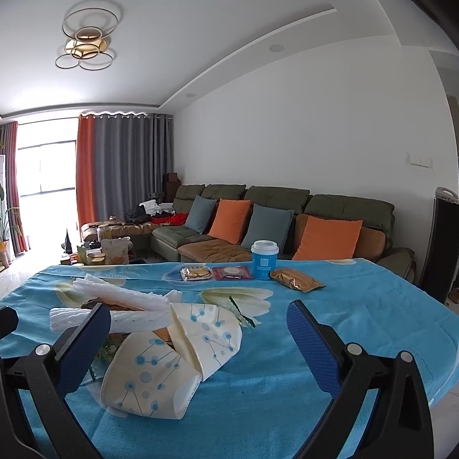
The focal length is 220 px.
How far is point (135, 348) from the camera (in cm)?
18.0
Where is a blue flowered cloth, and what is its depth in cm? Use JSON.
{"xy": [259, 407], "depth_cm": 15.9}
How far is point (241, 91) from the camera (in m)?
2.163
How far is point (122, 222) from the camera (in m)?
2.884
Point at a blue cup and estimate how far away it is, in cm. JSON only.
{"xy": [263, 250], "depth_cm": 43.4}
